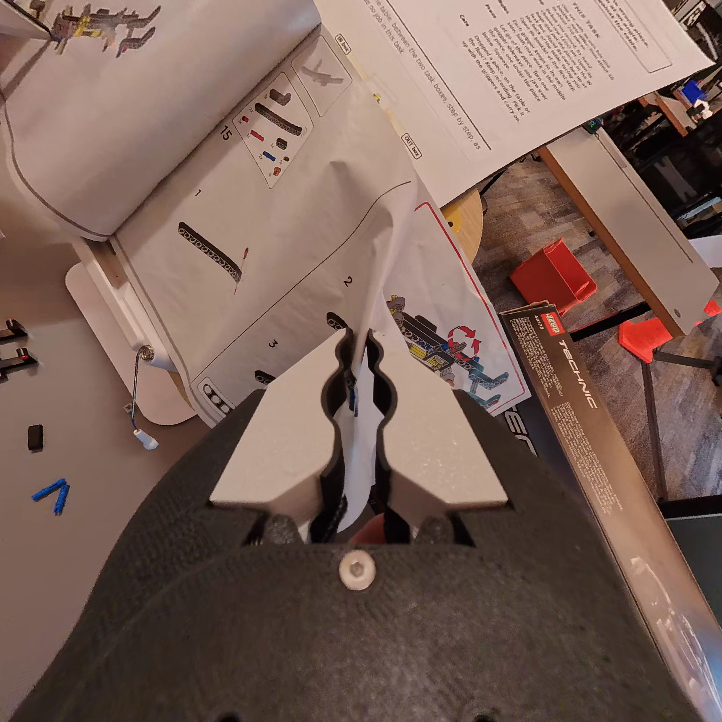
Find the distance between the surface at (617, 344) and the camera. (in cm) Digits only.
237.0

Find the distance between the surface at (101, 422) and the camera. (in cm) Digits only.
31.9

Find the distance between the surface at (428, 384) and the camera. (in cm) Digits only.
9.7

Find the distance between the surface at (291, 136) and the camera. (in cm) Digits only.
17.5

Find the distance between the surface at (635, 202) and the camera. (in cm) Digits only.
132.8

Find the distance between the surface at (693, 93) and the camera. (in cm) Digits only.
318.9

